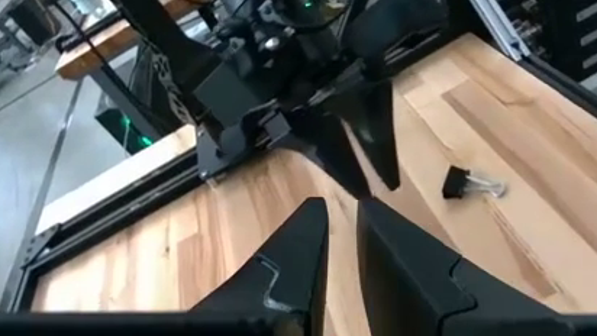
Prompt: Tell me the distance from the camera to the point at (448, 160). [centimeters]
Response: 50.1 centimetres.

Prompt: The point at (338, 249) vs the point at (68, 76), which is nearer the lens?
Response: The point at (338, 249).

Prompt: Need the farther of the point at (71, 328) and the point at (396, 267) from the camera.
Response: The point at (396, 267).

Prompt: What is the distance between the camera and the point at (573, 91)? [centimeters]
Response: 48.0 centimetres.

Prompt: How much distance separates the camera from the point at (236, 197)? [centimeters]
Response: 62.8 centimetres.

